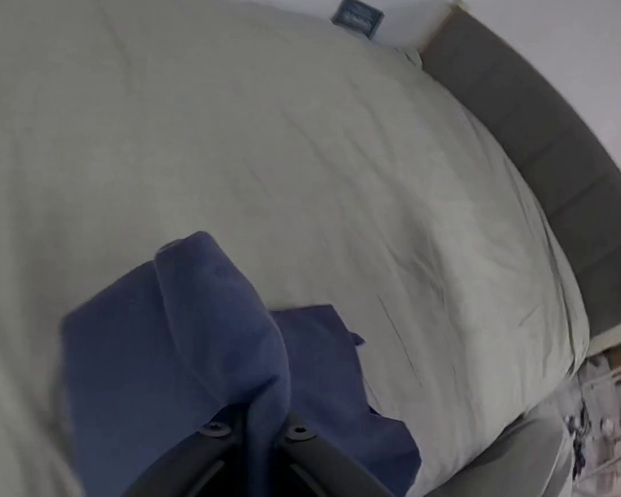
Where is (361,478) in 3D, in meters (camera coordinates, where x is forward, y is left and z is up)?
(0.064, -0.014, -0.054)

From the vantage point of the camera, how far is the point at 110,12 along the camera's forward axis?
420mm

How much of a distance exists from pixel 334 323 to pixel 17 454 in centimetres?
28.6

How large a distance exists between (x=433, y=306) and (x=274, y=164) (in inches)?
10.53

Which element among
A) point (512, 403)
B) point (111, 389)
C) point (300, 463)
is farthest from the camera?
point (512, 403)

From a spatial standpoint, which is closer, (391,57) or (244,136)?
(244,136)

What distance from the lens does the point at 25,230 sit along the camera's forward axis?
0.195 meters

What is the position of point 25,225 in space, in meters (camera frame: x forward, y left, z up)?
(0.197, 0.234, 0.023)

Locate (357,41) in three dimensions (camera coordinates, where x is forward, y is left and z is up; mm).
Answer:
(889, -168, 651)

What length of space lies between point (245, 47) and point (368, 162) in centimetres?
32.1

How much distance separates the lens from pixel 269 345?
11.6cm

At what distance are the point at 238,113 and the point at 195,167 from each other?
127 millimetres

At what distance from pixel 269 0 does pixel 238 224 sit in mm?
954

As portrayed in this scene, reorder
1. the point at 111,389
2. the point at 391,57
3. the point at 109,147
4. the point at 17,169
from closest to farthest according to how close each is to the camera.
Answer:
1. the point at 111,389
2. the point at 17,169
3. the point at 109,147
4. the point at 391,57

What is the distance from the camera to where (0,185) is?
0.195 m

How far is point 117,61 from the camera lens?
348 millimetres

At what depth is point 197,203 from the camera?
297 millimetres

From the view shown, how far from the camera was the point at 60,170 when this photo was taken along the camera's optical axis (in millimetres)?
235

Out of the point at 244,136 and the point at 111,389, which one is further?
the point at 244,136

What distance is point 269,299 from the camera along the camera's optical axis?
28.5 centimetres

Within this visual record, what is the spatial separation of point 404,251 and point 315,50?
531 mm

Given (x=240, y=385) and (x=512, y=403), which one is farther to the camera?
(x=512, y=403)

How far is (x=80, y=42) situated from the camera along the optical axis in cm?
33.8
